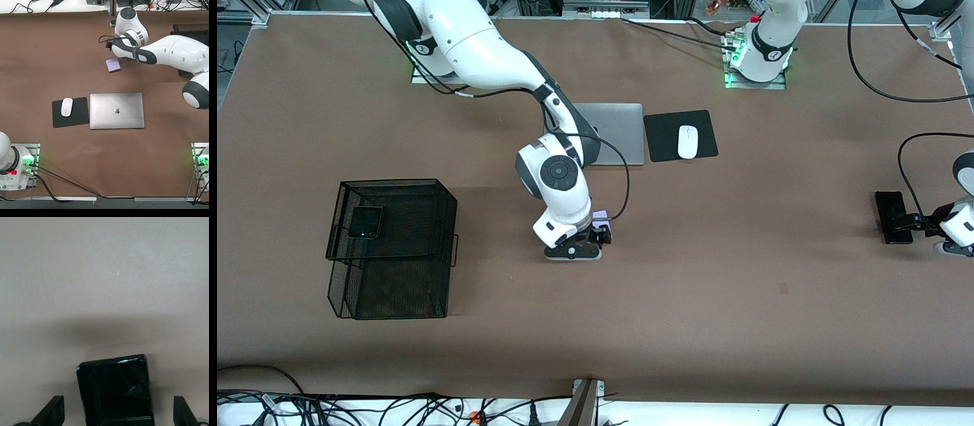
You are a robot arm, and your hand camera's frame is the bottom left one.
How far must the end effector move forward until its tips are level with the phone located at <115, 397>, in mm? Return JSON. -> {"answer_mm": 25}
